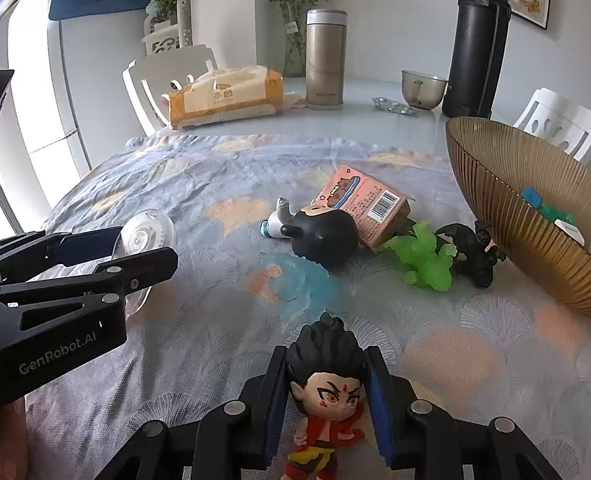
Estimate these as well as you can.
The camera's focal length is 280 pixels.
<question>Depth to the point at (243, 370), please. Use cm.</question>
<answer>12.2 centimeters.</answer>
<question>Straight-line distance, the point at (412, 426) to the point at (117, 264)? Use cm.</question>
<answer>13.6 centimeters.</answer>
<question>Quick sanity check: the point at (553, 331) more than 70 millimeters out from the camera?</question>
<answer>Yes.</answer>
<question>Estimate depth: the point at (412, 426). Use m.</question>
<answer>0.061 meters.</answer>
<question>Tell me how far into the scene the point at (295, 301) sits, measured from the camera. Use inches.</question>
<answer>5.3 inches.</answer>
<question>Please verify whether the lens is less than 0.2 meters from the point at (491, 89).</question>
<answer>No.</answer>
